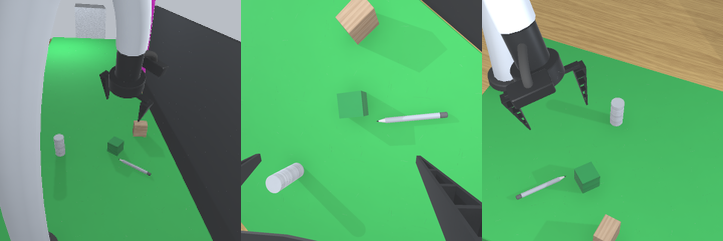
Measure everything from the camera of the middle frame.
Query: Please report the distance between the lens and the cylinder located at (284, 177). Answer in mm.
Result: 292 millimeters
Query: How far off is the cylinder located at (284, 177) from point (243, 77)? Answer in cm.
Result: 22.4 centimeters
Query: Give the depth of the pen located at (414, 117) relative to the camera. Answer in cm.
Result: 28.0 centimeters
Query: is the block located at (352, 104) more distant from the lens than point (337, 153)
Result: no
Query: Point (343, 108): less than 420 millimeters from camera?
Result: yes
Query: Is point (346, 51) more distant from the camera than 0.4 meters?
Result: no
